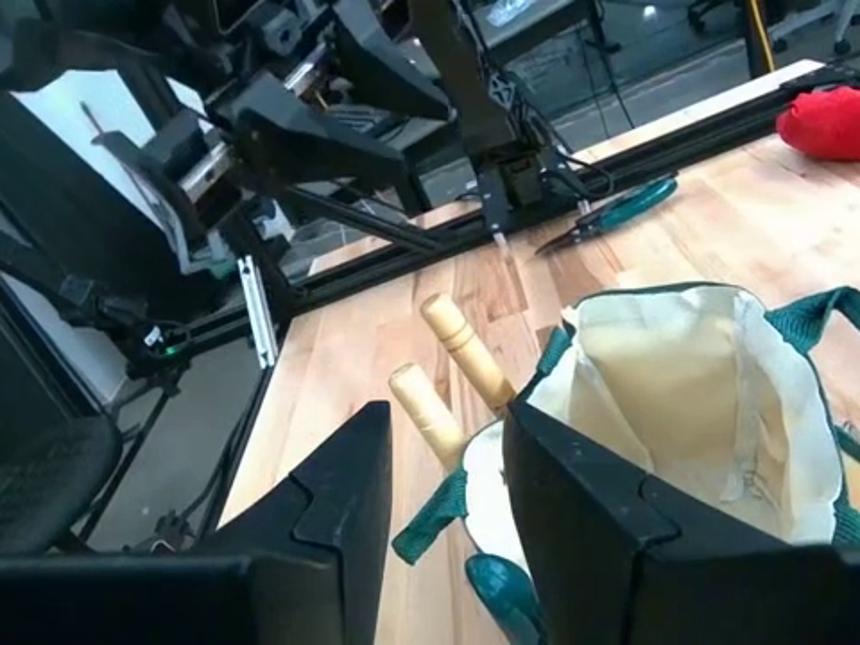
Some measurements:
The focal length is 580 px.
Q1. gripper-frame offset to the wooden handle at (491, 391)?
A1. right 0.036 meters, down 0.083 meters, forward 0.173 meters

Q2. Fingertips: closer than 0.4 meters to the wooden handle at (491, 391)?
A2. yes

